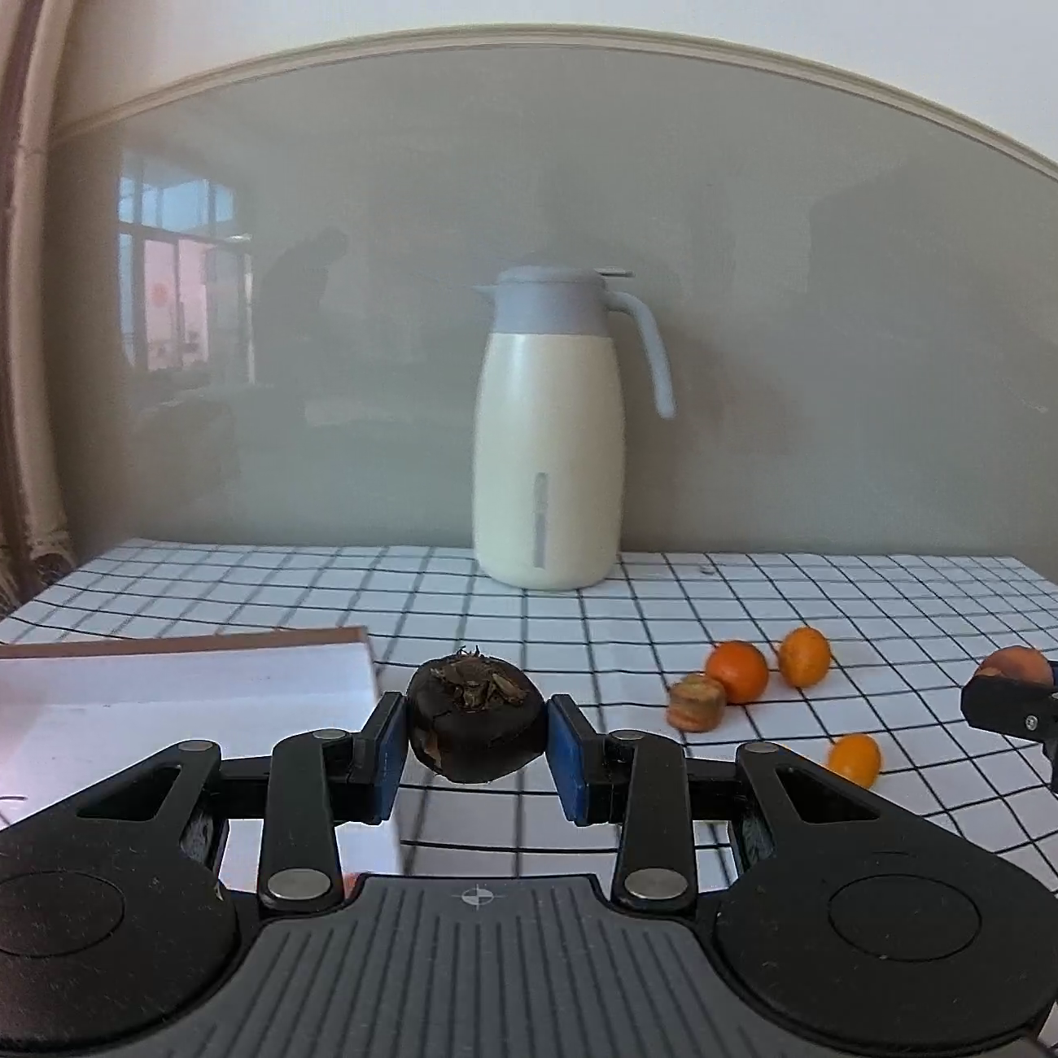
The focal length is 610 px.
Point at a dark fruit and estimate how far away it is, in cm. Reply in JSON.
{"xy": [474, 719], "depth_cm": 14.0}
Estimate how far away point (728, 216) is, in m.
0.506
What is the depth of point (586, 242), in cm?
53.2
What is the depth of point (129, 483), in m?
0.650
